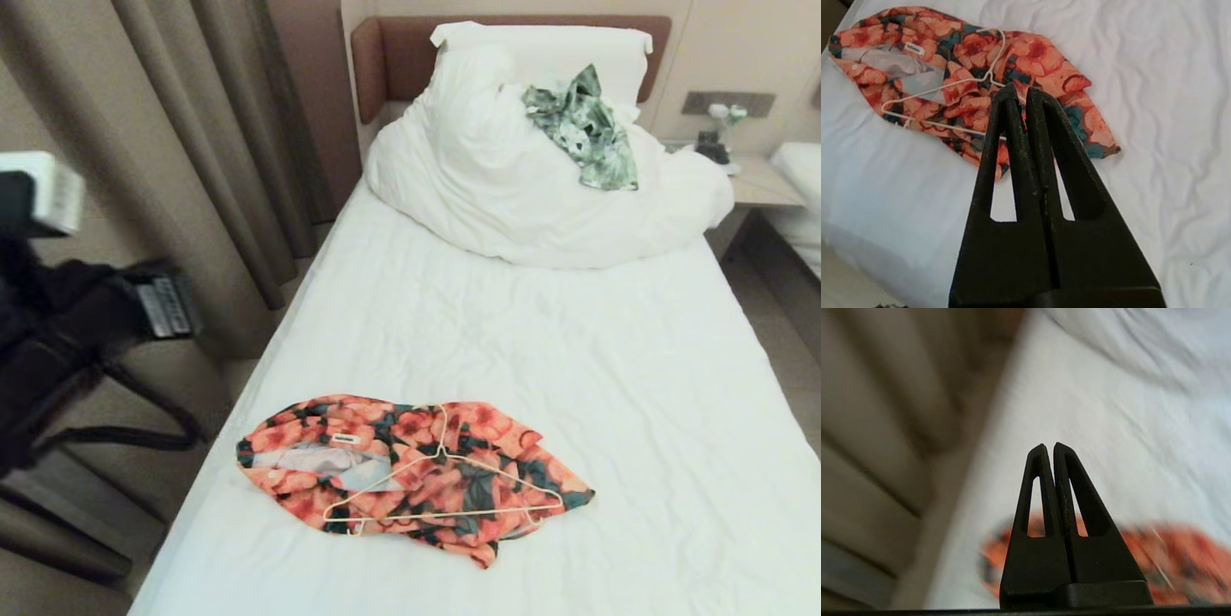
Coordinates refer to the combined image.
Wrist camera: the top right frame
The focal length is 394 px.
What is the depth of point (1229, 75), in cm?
67.7
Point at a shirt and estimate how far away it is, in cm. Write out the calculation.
Position in the image: (967, 76)
Edges: (960, 155), (991, 28)
Apparent span = sqrt((991 - 960)^2 + (155 - 28)^2) = 131 px
Real span ≈ 27.8 cm
Distance = focal length * real span / apparent span = 394 * 27.8 / 131 = 83.6 cm
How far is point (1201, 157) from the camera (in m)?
0.647
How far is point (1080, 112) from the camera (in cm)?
71.8
